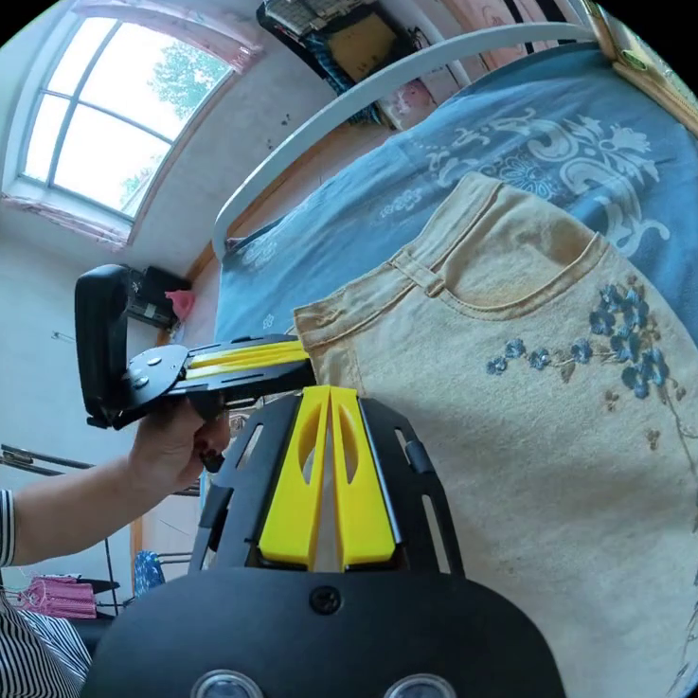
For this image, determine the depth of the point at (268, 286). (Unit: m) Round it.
0.36 m

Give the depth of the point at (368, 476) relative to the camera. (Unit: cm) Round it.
7 cm

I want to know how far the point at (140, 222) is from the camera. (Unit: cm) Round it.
216 cm

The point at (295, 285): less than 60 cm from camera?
Yes

